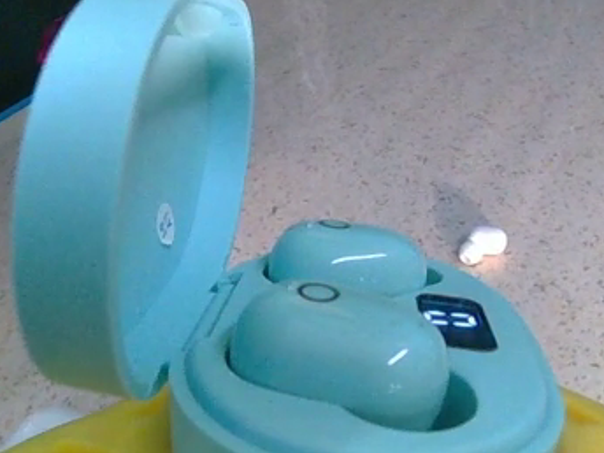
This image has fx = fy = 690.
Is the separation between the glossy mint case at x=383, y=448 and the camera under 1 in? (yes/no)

No.

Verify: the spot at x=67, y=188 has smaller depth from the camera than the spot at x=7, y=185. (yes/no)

Yes.

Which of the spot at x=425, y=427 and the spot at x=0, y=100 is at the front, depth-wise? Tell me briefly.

The spot at x=425, y=427.

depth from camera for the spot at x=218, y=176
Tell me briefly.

3.8 in or so.

